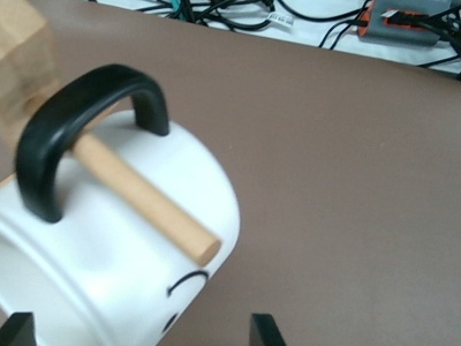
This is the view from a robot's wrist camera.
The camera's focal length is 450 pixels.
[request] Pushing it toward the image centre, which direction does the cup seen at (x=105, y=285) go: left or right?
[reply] right
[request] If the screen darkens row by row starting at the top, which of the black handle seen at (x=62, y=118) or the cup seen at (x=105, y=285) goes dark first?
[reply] the black handle
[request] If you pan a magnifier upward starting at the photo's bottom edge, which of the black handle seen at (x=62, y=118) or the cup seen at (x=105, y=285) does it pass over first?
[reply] the cup
